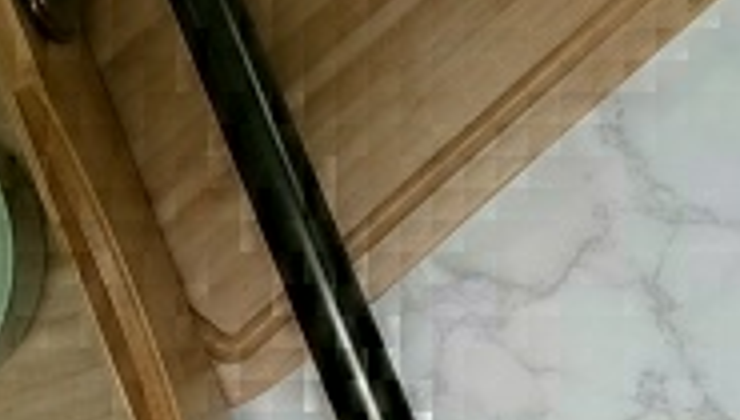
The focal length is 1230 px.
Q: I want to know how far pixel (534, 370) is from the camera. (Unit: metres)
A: I'd estimate 0.458 m.
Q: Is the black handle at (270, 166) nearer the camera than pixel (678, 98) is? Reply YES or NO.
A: YES.
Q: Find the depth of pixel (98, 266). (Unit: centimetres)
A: Estimated at 35.4 cm.
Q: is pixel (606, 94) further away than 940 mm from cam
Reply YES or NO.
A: NO.
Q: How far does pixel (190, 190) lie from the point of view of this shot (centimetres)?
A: Pixel (190, 190) sits about 43.9 cm away.
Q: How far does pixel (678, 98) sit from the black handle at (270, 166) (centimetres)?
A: Somewhere around 16.9 cm.
